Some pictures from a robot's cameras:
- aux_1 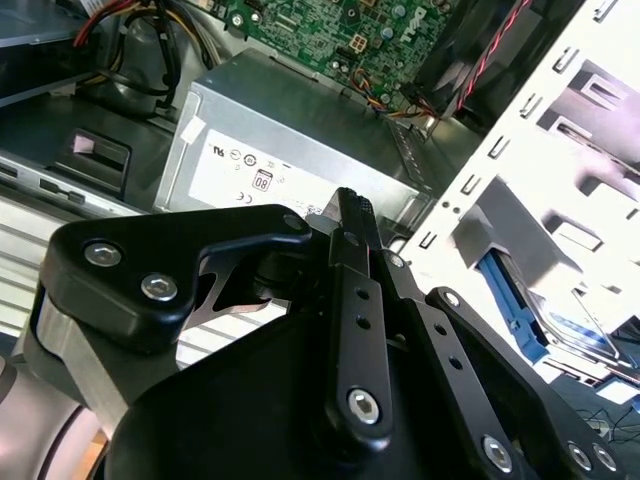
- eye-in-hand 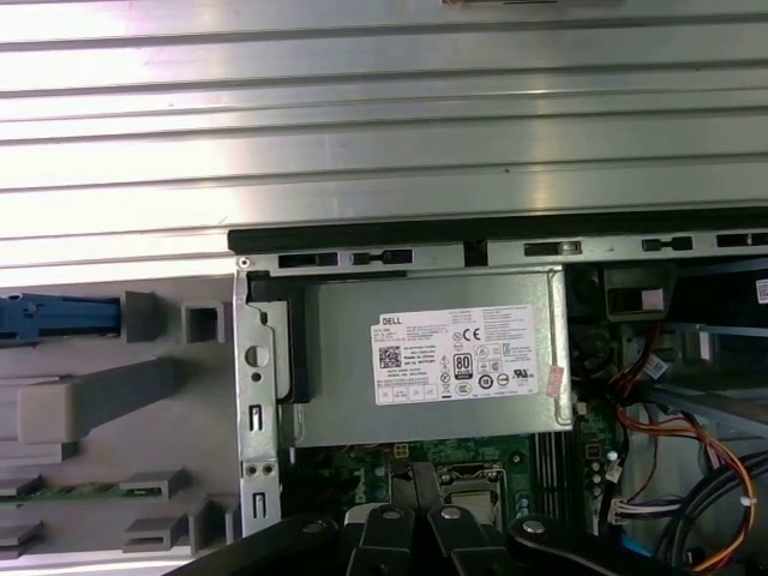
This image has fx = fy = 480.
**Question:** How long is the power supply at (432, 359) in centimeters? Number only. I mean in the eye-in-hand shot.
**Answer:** 12.1

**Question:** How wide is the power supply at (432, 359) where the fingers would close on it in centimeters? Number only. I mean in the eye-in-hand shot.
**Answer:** 7.6

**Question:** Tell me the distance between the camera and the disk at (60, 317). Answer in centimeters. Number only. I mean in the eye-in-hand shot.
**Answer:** 27.4

